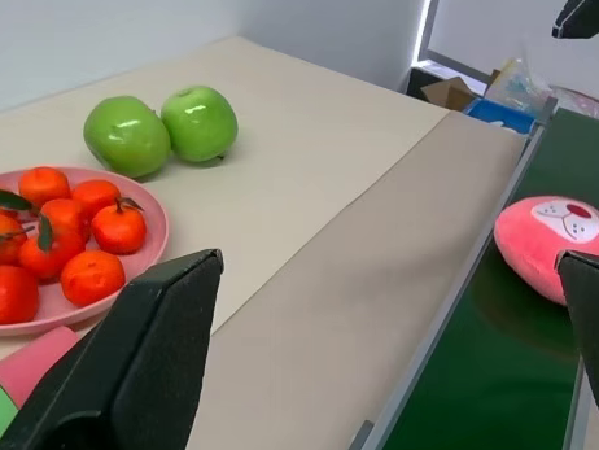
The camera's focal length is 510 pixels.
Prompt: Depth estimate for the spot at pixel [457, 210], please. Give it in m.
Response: 0.517

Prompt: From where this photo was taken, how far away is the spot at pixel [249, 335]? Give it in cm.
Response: 37.5

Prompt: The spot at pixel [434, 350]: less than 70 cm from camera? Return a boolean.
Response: True

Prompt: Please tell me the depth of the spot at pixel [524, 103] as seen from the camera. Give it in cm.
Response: 114.4

